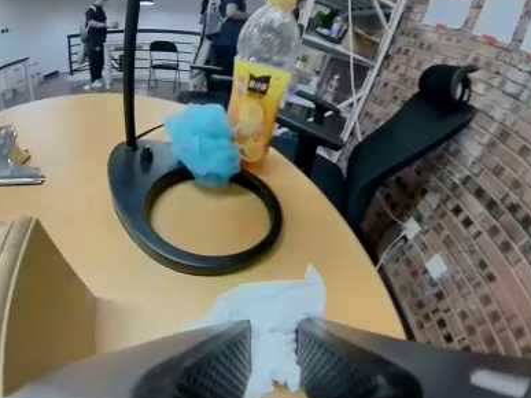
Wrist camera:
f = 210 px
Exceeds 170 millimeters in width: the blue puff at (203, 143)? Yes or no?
no
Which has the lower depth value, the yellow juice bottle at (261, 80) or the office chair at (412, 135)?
the yellow juice bottle
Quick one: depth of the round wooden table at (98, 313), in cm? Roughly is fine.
11 centimeters
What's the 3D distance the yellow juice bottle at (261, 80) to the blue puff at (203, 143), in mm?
90 millimeters
